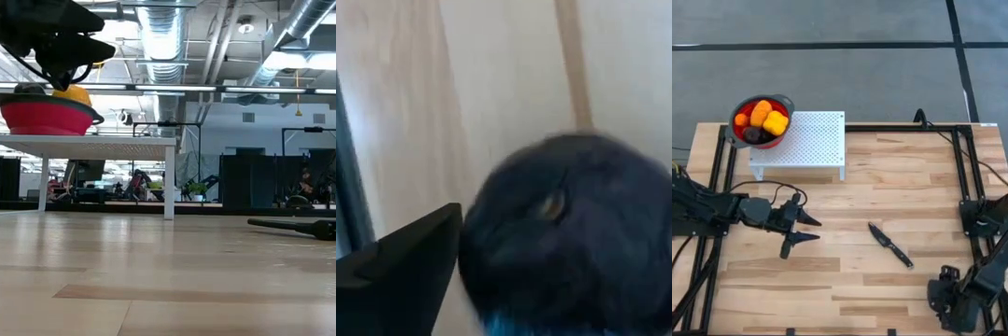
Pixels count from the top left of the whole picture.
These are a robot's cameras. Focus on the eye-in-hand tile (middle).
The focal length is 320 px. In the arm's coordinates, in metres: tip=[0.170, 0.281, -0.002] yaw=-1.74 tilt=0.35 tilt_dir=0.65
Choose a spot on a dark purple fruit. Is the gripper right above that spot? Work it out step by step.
Dark purple fruit: pixel (573, 229)
Going straight down, the gripper lands at: (561, 216)
Gap right in the picture ≈ 0.010 m
Gap up in the picture ≈ 0.009 m, after correcting for the viewing angle (in raw pixels, the point is below the landing spot)
Picture right, in the arm's axes = (cos(yaw), sin(yaw)) = (cos(-1.74), sin(-1.74)) = (-0.168, -0.986)
Picture up, in the arm's axes = (-sin(yaw), cos(yaw)) = (0.986, -0.168)
Move = gap right × picture right + gap up × picture up = 0.010 × (-0.168, -0.986) + 0.009 × (0.986, -0.168) = (0.007, -0.011) m
Goal = tip + move = (0.170, 0.281) + (0.007, -0.011) = (0.177, 0.270) m
Length of the move = √(0.007² + (-0.011)²) = 0.013 m
Lined up (within 0.02 m)? 0.013 < 0.02, so yes
